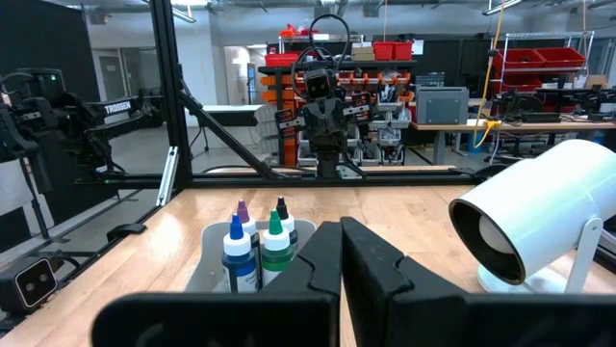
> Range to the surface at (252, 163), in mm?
754 millimetres
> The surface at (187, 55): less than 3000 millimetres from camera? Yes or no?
no
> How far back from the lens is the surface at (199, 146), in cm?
478.1 centimetres
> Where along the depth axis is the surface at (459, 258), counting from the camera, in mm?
450 millimetres
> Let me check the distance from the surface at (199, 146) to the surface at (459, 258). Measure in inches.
187.6 inches
